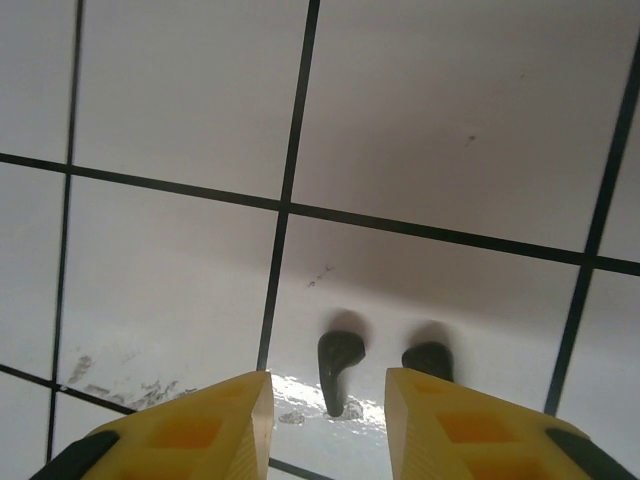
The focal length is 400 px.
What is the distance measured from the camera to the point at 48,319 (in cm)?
17.9

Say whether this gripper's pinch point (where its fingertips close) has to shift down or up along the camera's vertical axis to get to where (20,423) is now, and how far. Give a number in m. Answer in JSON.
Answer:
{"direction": "down", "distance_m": 0.053}

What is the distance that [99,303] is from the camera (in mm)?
171

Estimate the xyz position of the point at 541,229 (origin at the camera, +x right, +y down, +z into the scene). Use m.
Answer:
(0.069, -0.005, 0.122)

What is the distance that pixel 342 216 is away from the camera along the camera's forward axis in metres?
0.139

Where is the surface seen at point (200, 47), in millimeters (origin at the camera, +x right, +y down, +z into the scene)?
(-45, -74, 147)

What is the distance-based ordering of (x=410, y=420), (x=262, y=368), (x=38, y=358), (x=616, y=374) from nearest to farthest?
(x=410, y=420)
(x=616, y=374)
(x=262, y=368)
(x=38, y=358)

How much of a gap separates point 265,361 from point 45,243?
114mm

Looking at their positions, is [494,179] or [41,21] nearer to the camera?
[494,179]

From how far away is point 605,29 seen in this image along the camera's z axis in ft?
0.371

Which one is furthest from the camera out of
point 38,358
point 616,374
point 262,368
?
point 38,358

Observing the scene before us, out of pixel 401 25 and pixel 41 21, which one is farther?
pixel 41 21

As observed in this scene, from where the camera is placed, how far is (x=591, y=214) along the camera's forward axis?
0.388ft

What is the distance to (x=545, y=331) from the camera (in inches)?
4.90

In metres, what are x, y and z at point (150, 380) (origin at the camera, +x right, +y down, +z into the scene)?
(-0.072, 0.058, 0.167)

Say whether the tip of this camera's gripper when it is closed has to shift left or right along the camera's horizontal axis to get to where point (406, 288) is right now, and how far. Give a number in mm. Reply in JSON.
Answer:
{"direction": "right", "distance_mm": 28}

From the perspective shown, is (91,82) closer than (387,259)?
No

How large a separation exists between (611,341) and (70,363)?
21.3cm

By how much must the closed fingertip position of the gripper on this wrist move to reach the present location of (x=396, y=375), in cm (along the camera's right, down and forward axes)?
(1.4, -0.6, -0.9)

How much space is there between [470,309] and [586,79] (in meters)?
0.077

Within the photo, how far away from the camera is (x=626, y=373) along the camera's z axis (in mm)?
120

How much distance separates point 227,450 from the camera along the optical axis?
0.193 ft

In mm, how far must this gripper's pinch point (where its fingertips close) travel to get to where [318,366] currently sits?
54

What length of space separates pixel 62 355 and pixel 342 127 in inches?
6.34

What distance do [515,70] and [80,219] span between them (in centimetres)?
17.6

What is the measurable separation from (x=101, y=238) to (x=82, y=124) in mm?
48

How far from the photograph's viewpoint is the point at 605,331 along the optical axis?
0.120 m
